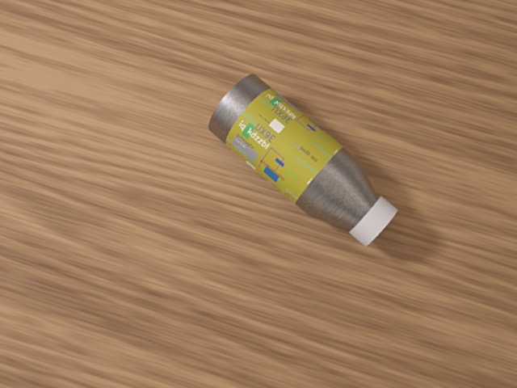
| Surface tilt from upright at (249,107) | 85 deg |
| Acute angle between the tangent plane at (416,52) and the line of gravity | 90 deg |
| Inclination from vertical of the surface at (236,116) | 63 deg |
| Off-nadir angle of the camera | 12 deg |
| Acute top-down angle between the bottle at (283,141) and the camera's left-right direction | 41 deg |
